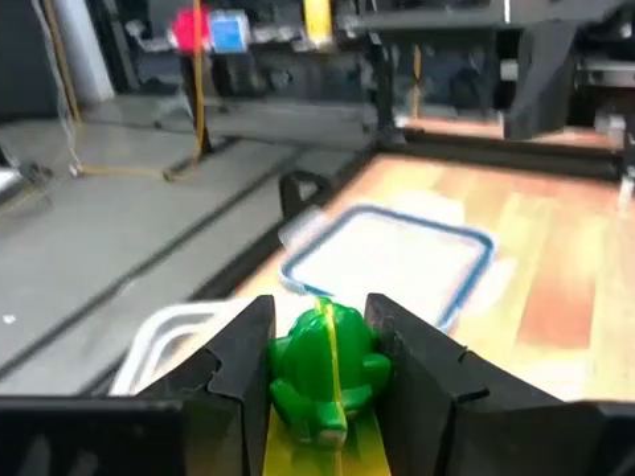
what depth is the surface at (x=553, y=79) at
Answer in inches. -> ~8.9 inches.
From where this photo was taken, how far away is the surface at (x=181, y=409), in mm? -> ~35 millimetres.
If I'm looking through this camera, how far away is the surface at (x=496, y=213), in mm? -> ~503 millimetres.
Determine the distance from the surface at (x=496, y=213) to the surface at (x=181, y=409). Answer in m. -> ~0.517 metres.
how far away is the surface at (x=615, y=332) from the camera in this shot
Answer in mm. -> ~346 millimetres.
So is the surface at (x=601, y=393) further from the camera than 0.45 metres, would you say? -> No.
